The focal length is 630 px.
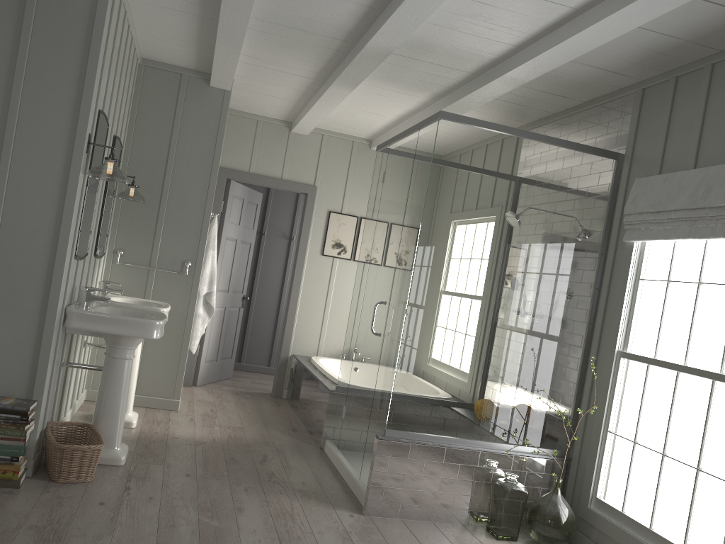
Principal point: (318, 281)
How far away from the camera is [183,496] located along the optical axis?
3.40m

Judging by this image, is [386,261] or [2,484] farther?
[386,261]

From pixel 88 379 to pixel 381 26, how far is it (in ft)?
11.5

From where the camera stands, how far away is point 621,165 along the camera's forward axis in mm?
3826

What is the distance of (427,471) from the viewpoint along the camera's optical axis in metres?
3.64

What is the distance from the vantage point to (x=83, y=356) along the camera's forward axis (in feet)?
15.2

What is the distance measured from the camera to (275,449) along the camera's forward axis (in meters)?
4.58

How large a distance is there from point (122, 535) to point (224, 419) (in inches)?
92.2

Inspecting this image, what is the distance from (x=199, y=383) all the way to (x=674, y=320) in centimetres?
440

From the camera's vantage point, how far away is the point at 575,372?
12.7ft

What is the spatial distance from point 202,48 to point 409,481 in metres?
3.27

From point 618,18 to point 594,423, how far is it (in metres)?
2.20

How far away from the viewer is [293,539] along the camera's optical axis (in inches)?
122

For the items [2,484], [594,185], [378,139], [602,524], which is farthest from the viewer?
[378,139]

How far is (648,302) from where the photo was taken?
11.4ft

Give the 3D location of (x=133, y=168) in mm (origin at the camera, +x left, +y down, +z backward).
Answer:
(1492, -909, -5042)

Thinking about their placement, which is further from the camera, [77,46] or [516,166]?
[516,166]

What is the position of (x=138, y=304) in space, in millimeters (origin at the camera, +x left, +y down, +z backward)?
(1246, 160, -4325)

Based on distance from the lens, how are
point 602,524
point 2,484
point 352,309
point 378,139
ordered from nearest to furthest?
point 2,484, point 602,524, point 352,309, point 378,139

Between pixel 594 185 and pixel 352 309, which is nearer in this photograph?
pixel 594 185

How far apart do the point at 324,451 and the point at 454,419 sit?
1.37 meters

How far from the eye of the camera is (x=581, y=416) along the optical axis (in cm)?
357

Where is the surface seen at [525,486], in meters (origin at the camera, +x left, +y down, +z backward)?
(-1.25, 1.23, -3.77)
